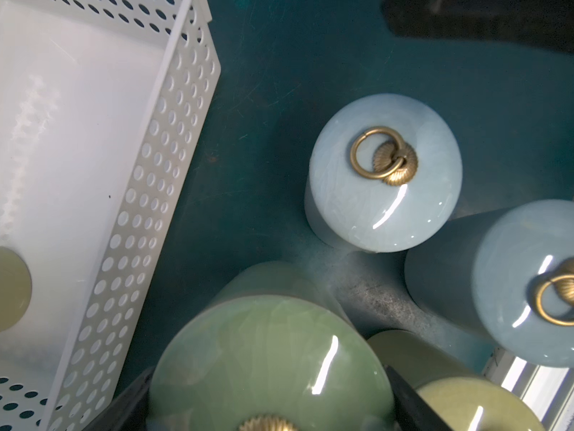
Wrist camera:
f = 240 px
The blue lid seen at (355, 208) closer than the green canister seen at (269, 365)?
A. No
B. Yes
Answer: A. No
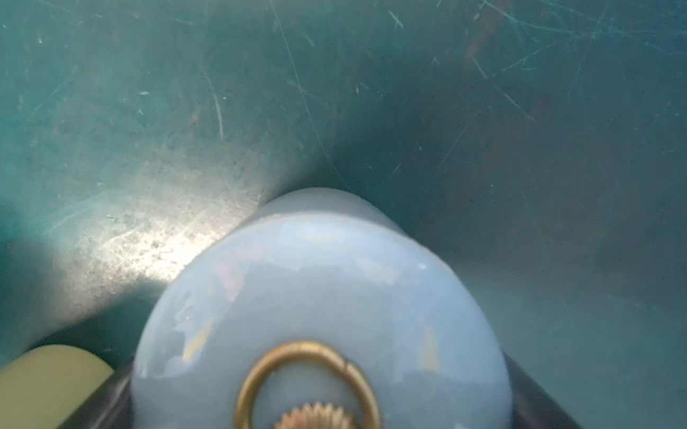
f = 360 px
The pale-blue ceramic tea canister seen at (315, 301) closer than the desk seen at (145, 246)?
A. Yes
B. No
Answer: A. Yes
